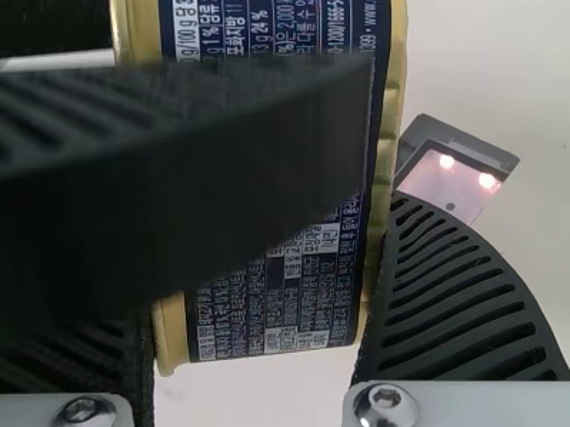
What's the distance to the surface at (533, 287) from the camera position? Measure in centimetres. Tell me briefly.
In this image, the depth of the surface at (533, 287) is roughly 24.5 centimetres.
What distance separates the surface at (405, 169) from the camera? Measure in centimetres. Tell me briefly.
The z-distance from the camera to the surface at (405, 169) is 30.0 centimetres.
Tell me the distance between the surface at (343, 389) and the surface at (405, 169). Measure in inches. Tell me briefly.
Going straight from the surface at (343, 389) to the surface at (405, 169) covers 4.7 inches.
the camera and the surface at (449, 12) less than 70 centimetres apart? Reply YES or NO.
YES.
